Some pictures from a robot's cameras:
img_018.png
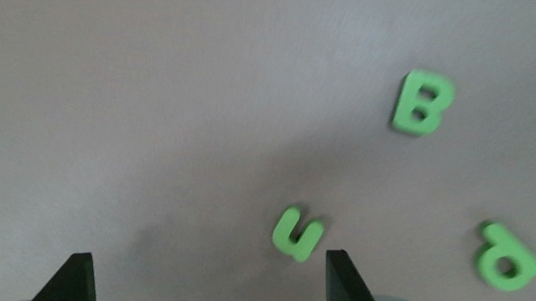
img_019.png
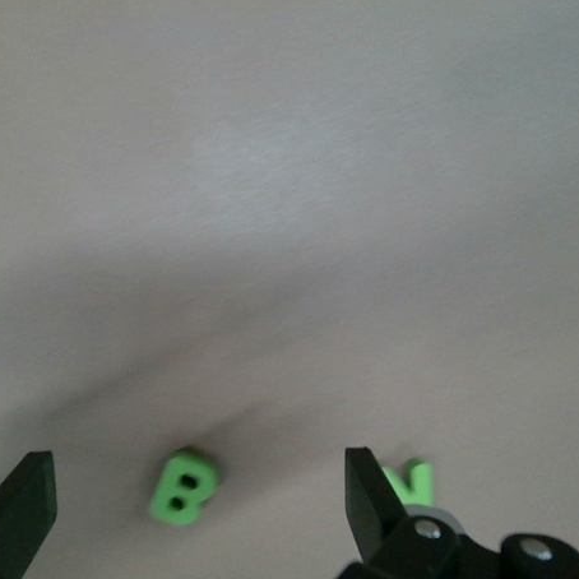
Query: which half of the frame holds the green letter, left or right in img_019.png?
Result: Left
